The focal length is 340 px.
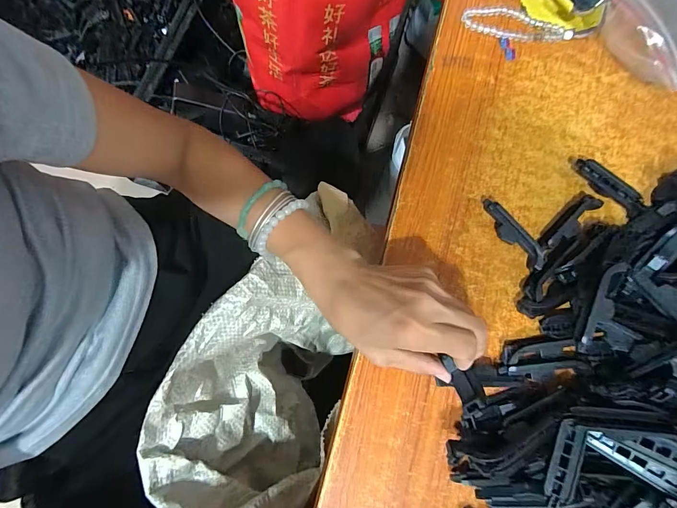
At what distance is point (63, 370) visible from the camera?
0.275 metres

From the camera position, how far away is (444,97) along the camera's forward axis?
1.131 ft

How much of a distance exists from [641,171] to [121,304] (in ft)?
1.663

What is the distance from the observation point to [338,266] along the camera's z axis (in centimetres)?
25.5

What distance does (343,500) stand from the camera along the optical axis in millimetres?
263

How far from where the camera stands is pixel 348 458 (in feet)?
0.886

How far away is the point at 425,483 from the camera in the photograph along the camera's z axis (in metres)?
0.268

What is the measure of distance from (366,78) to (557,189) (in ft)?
1.352

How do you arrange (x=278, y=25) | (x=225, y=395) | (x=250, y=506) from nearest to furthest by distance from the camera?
(x=250, y=506), (x=225, y=395), (x=278, y=25)

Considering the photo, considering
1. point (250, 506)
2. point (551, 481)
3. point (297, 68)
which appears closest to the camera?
point (551, 481)

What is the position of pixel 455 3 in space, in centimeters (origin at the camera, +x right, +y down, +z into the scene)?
(12.7, -27.2, 37.3)

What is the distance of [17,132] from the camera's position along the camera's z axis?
185 mm

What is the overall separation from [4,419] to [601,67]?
62.0cm

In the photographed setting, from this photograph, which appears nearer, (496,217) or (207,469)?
(496,217)

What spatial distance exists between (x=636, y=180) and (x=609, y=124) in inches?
2.44

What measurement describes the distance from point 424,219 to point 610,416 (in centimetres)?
19.6

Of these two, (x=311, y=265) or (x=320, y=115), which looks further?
(x=320, y=115)

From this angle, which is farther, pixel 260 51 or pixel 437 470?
pixel 260 51

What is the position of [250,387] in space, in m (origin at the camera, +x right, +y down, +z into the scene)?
(-0.108, 0.164, 0.421)

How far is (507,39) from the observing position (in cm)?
35.9

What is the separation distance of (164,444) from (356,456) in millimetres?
202

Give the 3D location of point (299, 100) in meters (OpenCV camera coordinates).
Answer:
(-0.071, -0.280, 0.629)

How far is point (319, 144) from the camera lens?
27.66 inches
